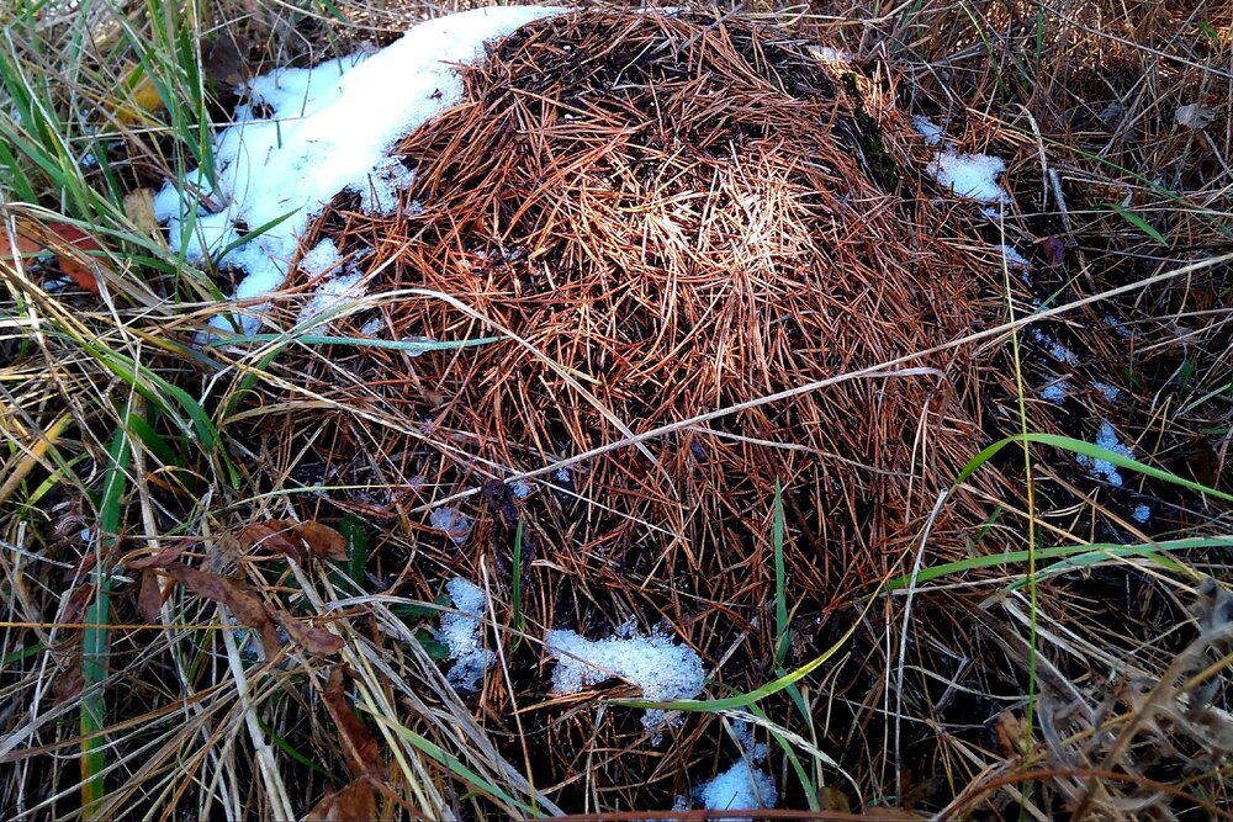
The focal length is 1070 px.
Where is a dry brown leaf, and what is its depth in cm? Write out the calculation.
Pixel: (229, 599)
Endpoints: (164, 565), (279, 635)
Span in pixels = sqrt((279 - 164)**2 + (635 - 565)**2) = 135 px
Actual span ~ 7.0 cm
Depth = focal length * actual span / span in pixels = 1070 * 7.0 / 135 = 55.5 cm
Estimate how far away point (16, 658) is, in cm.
60.5
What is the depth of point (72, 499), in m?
0.66
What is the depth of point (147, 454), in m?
0.65
